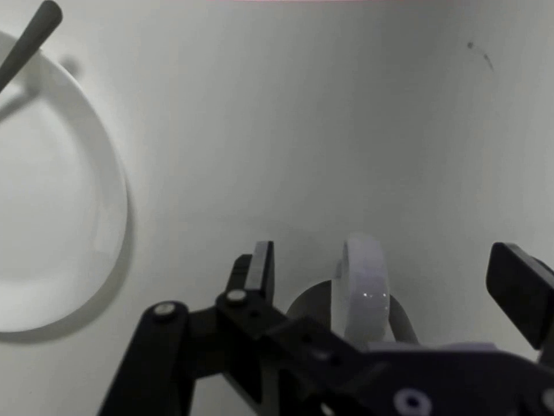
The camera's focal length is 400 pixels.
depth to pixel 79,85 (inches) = 9.6
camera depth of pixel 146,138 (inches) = 9.6
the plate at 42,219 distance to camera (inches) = 10.3
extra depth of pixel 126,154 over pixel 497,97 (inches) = 1.3
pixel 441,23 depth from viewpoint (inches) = 8.3
